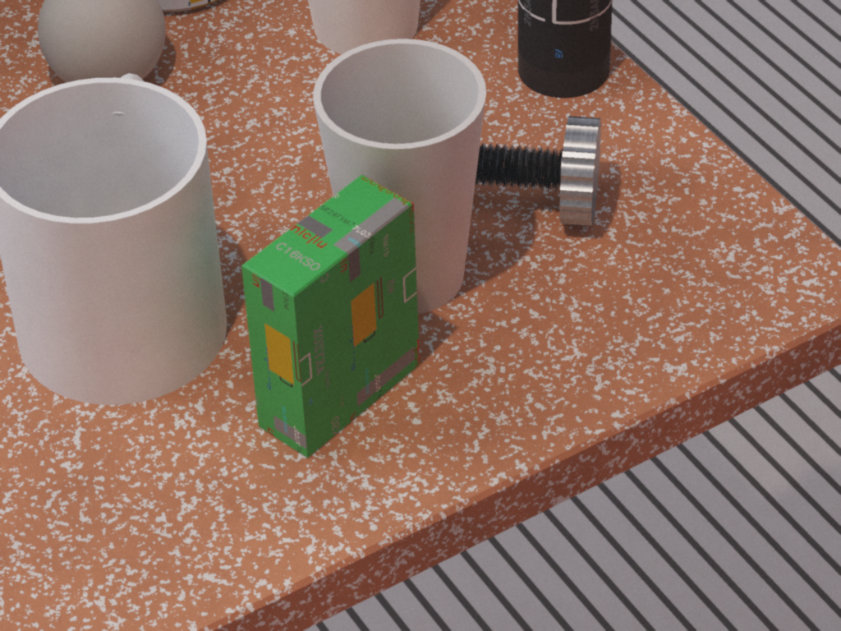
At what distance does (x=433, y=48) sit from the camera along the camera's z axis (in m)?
1.034

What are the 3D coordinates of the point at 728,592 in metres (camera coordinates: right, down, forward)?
(0.253, 0.228, 2.032)

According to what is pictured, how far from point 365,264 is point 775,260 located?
210 mm

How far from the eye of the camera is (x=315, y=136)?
1.154m

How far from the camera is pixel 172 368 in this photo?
1.029 m

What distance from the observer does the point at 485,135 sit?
3.777 feet

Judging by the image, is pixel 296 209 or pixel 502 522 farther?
pixel 296 209

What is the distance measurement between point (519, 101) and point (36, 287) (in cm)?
28.0

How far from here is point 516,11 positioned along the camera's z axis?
47.95 inches

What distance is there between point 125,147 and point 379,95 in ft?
0.360

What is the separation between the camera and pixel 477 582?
2.047 metres

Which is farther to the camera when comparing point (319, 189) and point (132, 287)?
point (319, 189)

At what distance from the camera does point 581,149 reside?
1.074 m

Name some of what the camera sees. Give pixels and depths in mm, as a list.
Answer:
- mug (117,272): 982 mm
- box (333,314): 972 mm

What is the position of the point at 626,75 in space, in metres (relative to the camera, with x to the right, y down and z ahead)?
(0.098, -0.114, 1.180)

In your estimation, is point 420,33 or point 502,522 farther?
point 420,33

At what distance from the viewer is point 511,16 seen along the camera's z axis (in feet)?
3.987

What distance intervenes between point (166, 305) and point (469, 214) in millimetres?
137
